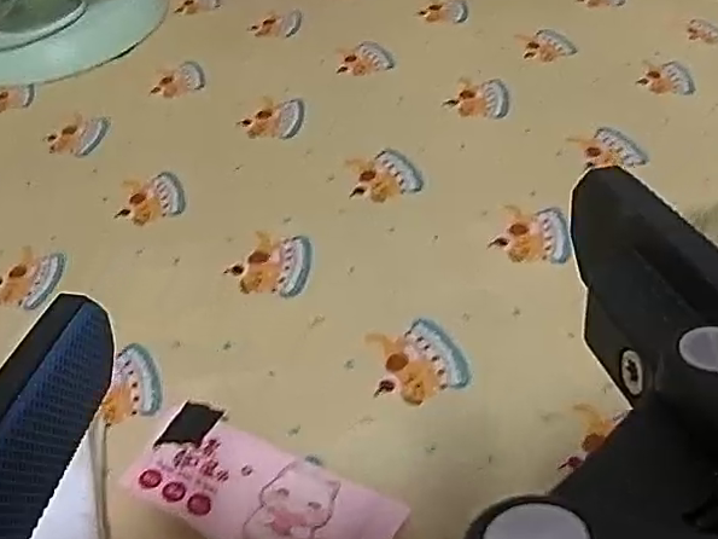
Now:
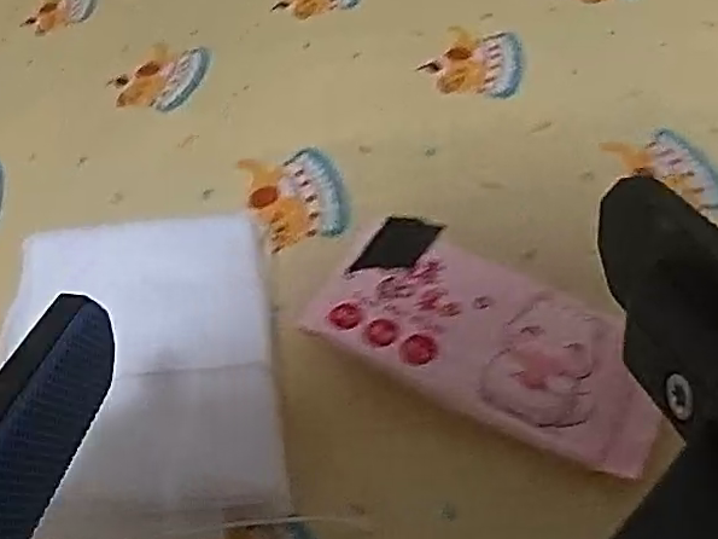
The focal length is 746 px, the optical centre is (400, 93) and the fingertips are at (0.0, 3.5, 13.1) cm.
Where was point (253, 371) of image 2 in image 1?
[86, 517]
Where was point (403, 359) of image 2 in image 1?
[188, 511]
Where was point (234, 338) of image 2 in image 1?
[75, 490]
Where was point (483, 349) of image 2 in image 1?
[245, 505]
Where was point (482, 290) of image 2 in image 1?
[247, 461]
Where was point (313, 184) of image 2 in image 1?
[136, 373]
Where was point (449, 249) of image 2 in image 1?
[226, 429]
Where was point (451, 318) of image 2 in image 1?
[223, 482]
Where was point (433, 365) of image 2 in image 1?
[209, 516]
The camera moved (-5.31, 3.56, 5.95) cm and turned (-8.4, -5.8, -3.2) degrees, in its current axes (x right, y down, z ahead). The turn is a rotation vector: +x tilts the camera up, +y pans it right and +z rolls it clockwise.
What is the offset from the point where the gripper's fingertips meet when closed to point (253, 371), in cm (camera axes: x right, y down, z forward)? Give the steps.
Same point in image 1: (86, 517)
Lens distortion: too large to triangulate
Estimated depth ~ 14.6 cm
Right of the camera ~ -3.1 cm
Down from the camera ~ 5.8 cm
From the fingertips = (right, down, depth) - fingertips = (-3.1, 5.8, 14.6) - (0.0, 3.5, 13.1) = (-3.1, 2.3, 1.5) cm
Would the fingertips close on that exact spot? no
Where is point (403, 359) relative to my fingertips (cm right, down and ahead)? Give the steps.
Same point in image 1: (188, 511)
Lens distortion: too large to triangulate
Estimated depth ~ 16.8 cm
Right of the camera ~ 0.1 cm
Down from the camera ~ 6.2 cm
From the fingertips = (right, down, depth) - fingertips = (0.1, 6.2, 16.8) - (0.0, 3.5, 13.1) = (0.1, 2.7, 3.7) cm
Would the fingertips close on that exact spot? no
